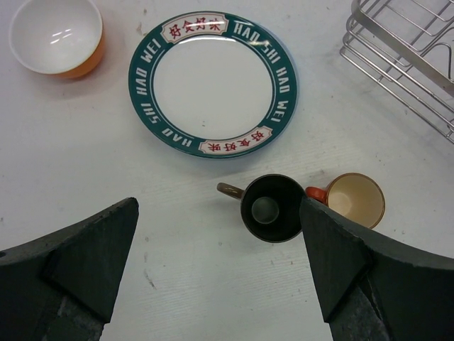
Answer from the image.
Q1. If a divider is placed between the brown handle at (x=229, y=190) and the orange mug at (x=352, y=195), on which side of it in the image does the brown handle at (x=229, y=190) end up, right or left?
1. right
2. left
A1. 2

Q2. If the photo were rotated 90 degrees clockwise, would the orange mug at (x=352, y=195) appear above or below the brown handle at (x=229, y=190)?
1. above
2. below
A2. 2

